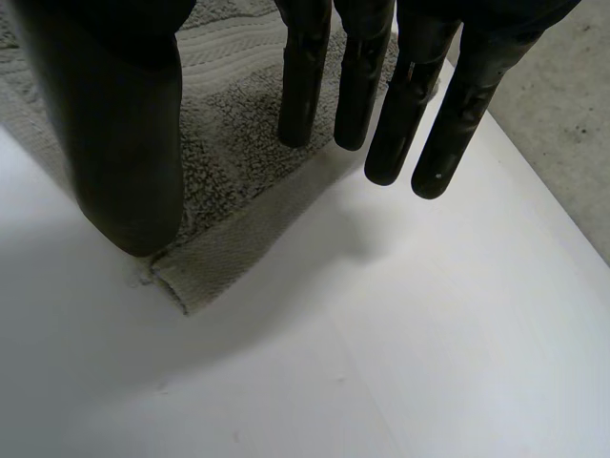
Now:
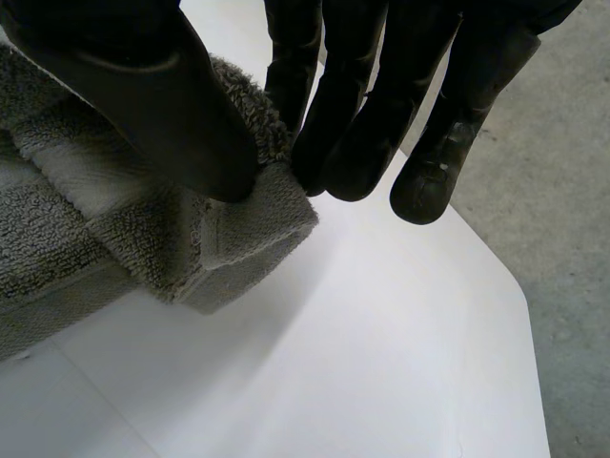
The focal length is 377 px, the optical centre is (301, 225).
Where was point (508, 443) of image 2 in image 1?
out of view
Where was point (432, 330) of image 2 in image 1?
out of view
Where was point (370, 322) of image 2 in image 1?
out of view
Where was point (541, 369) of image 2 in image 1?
out of view
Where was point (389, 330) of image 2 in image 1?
out of view
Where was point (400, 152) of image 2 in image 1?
[591, 247]
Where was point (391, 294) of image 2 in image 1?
out of view
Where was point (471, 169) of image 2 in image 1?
out of view
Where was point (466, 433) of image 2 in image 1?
out of view
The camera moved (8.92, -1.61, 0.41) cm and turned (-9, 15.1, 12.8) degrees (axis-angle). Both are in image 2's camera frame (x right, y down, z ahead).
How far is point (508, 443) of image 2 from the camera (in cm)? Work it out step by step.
Match in image 1: out of view, so can't triangulate
Estimated depth ~ 31.5 cm
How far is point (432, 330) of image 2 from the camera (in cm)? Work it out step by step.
Match in image 1: out of view, so can't triangulate
Estimated depth ~ 32.9 cm
